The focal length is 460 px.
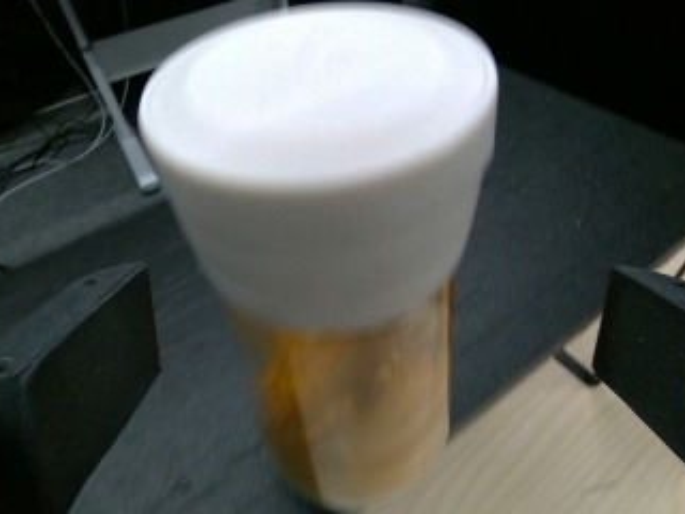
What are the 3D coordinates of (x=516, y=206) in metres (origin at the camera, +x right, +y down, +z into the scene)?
(0.104, -0.030, 0.278)

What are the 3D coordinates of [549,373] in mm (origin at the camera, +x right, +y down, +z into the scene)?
(201, 114, 455)

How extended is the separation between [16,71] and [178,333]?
195.8 cm

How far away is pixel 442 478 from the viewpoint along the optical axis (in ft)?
1.295

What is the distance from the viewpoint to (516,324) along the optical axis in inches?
8.88

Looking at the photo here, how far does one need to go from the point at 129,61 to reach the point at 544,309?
1822 millimetres

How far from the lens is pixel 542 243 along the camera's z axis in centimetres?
25.8

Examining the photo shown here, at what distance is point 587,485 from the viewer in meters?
0.389

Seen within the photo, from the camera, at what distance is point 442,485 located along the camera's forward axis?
0.391m

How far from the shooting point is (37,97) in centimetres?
176.2

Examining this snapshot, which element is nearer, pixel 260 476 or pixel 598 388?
pixel 260 476

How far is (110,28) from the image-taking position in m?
1.594

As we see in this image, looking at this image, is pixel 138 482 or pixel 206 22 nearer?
pixel 138 482

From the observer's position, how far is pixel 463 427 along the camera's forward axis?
7.87 inches

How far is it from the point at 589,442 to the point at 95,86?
77.83 inches

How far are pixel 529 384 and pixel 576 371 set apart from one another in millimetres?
47

